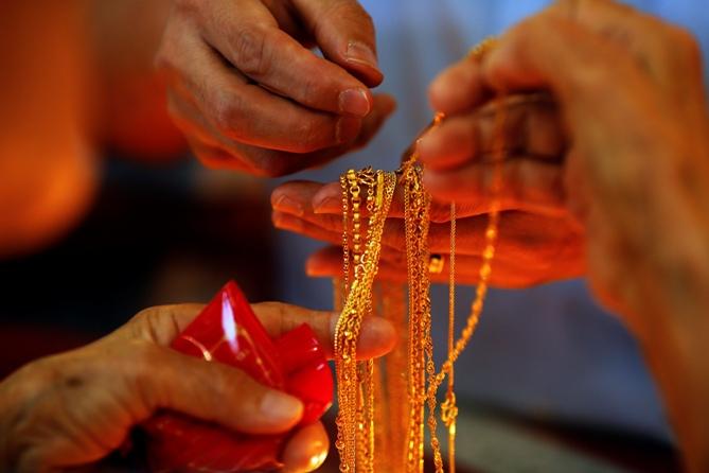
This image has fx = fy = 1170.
Looking at the spot at pixel [135, 381] and the spot at pixel [663, 270], what sits nearer the lens is the spot at pixel [663, 270].
Seen from the camera, the red packaging at [256, 360] lies at a depth of 53.0 cm.
The range from the camera to the spot at pixel [620, 37] is 46.7 cm.
Looking through the camera, the spot at pixel [648, 250] is about 43.1 cm away.
The direct distance between the spot at pixel [663, 270] and the red packaging at [256, 360] works out to 19.3 cm.
The spot at pixel [135, 381] lies at a distance from the spot at pixel [648, 250] of about 23.1 cm.
